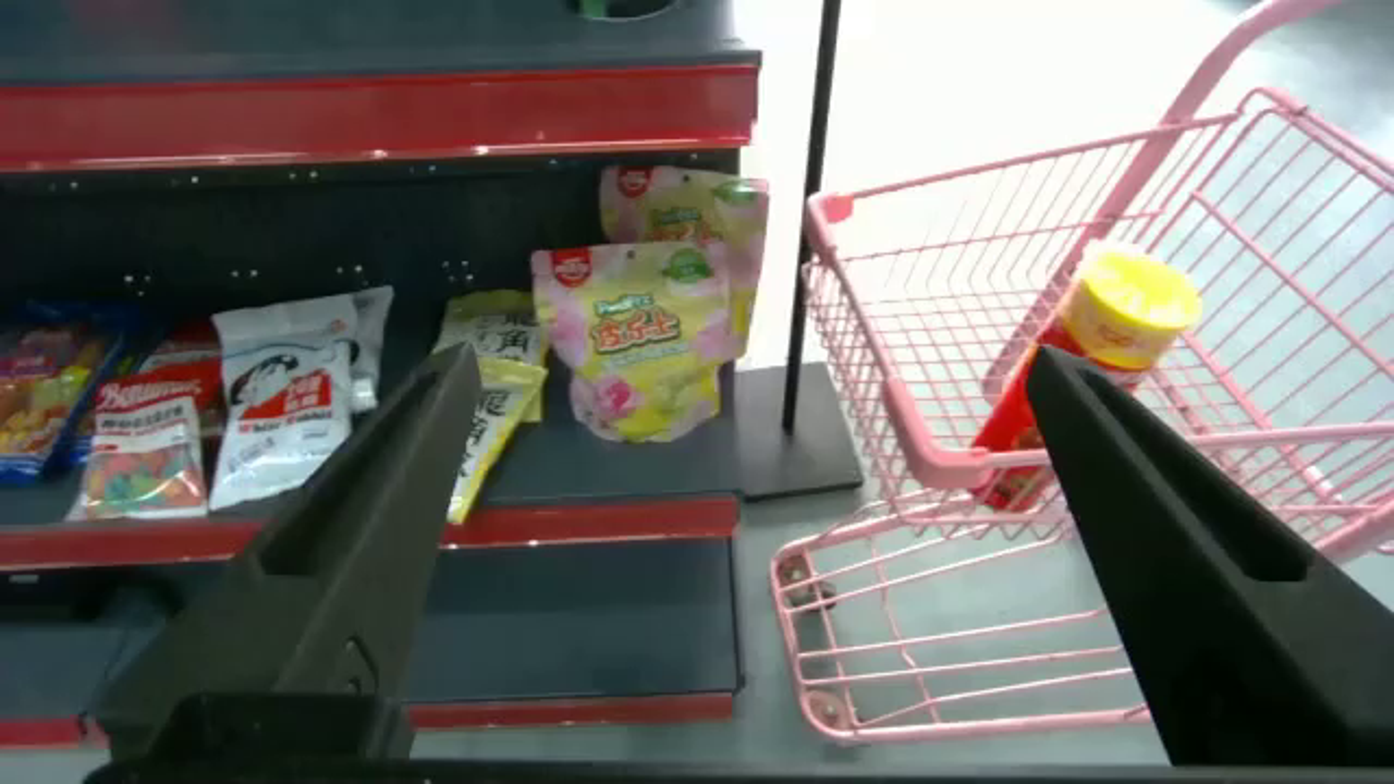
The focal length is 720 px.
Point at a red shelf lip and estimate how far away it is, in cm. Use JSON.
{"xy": [676, 107], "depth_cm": 36.5}
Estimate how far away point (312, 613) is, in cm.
7.1
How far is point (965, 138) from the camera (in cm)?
214.9
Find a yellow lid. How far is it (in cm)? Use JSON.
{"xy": [1135, 303], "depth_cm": 41.3}
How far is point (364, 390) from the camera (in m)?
0.723
